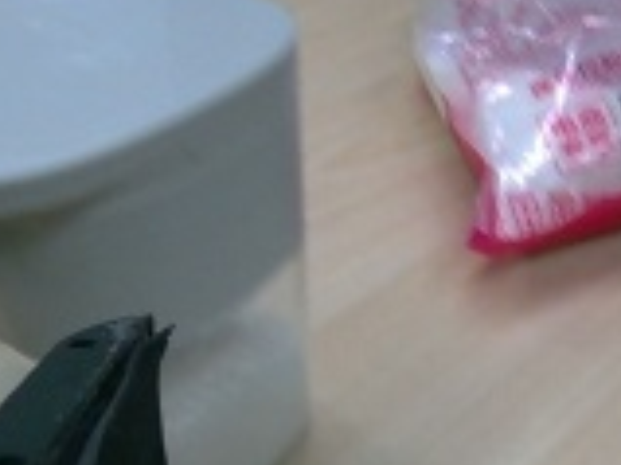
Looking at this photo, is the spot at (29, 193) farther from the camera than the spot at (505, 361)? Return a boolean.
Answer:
False
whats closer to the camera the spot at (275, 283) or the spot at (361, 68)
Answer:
The spot at (275, 283).
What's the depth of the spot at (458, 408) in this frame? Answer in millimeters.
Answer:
241 mm.
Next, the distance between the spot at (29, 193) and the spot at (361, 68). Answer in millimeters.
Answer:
306 mm.
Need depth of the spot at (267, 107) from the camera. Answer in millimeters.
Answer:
162 mm.
